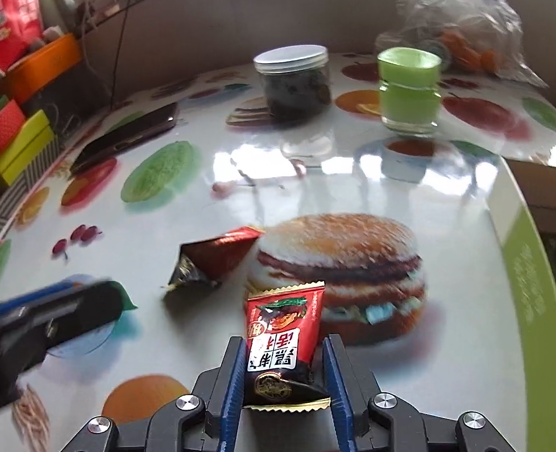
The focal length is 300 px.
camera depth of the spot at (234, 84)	0.40 m
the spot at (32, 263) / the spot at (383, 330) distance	0.31 m
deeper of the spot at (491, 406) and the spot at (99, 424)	the spot at (491, 406)
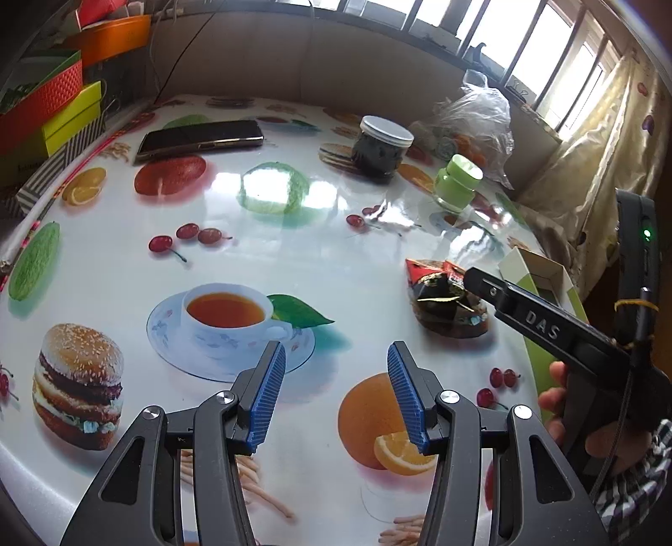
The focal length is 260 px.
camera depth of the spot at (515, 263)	0.24 m
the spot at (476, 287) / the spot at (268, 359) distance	0.16 m
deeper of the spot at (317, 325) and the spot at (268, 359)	the spot at (317, 325)
